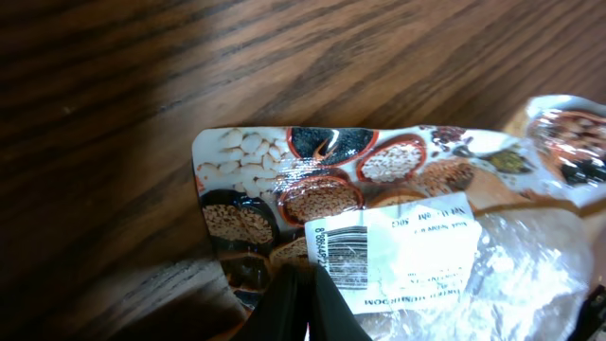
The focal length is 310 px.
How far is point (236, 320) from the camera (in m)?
0.103
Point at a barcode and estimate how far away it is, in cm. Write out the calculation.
Location: (347, 240)
Opposite edges: (328, 258), (366, 258)
Span in the image = 366 - 328 = 38 px
True span: about 1.1 cm
Distance = focal length * true span / span in the image = 310 * 1.1 / 38 = 9.0 cm
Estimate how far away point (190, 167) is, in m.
0.076
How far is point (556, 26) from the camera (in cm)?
12.6
